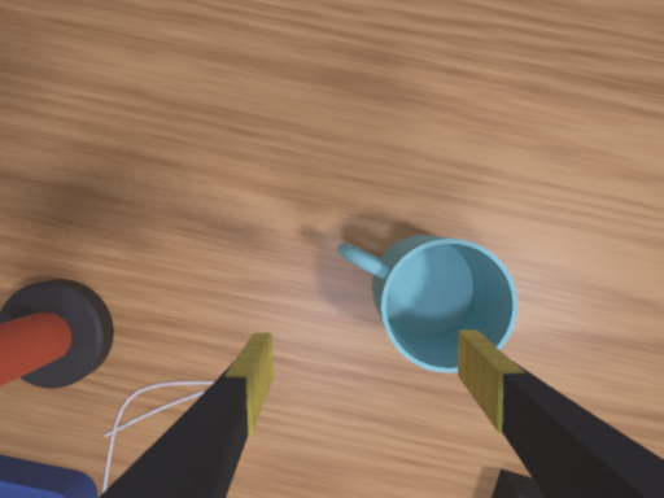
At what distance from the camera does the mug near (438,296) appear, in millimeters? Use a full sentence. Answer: The camera is separated from the mug near (438,296) by 341 millimeters.
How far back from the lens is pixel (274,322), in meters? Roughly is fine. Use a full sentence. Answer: The depth of pixel (274,322) is 0.35 meters.
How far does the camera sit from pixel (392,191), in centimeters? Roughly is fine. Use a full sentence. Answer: The range from the camera to pixel (392,191) is 34 centimeters.
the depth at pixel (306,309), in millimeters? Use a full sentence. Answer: The z-distance from the camera to pixel (306,309) is 348 millimeters.
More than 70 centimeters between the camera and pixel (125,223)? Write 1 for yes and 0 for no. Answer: 0
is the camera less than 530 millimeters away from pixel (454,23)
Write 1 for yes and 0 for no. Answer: 1
